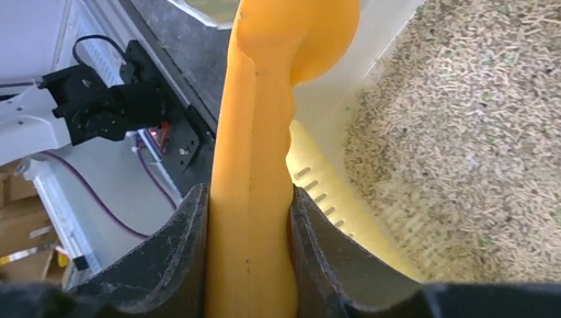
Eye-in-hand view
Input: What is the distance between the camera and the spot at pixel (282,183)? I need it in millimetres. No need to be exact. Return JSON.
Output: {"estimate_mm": 130}
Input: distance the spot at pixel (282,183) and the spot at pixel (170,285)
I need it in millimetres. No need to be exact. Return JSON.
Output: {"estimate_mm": 59}
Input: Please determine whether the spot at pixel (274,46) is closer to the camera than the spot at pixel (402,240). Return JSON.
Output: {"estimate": true}
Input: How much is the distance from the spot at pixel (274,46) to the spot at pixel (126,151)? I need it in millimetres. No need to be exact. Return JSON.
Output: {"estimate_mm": 634}
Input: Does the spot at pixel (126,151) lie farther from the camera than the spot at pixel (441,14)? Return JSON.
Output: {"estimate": true}
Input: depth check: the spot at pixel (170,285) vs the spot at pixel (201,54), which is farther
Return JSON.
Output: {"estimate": "spot at pixel (201,54)"}
